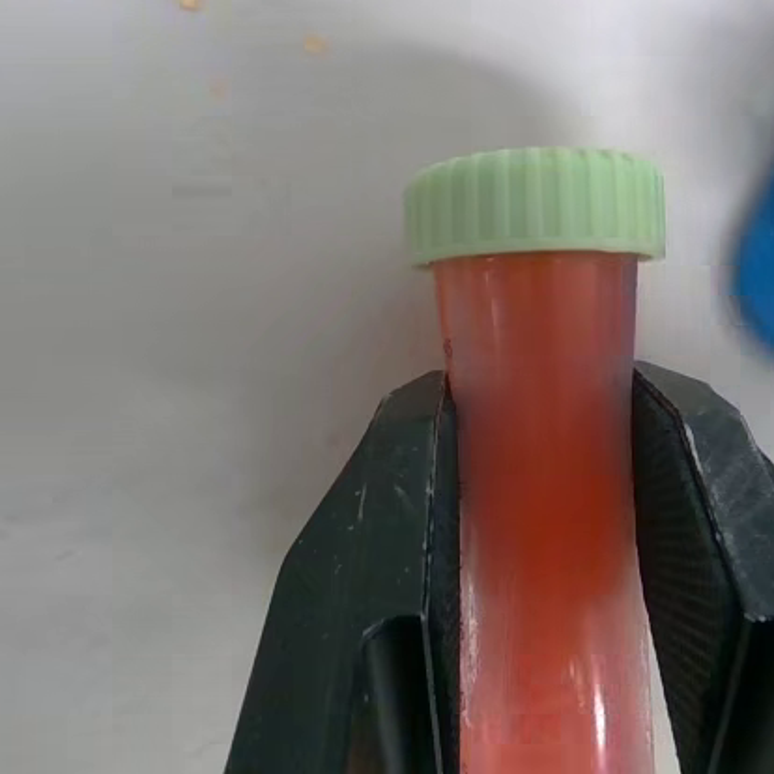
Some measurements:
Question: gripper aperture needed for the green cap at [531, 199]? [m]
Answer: roughly 0.011 m

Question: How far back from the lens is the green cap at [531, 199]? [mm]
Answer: roughly 81 mm

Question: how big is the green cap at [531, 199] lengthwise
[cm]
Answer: roughly 3.1 cm

